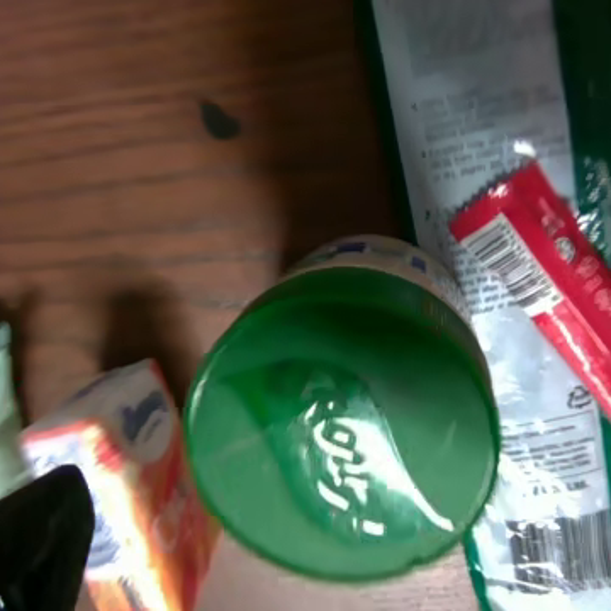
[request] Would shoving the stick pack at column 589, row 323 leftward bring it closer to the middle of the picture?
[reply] yes
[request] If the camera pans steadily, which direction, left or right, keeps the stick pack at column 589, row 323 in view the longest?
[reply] right
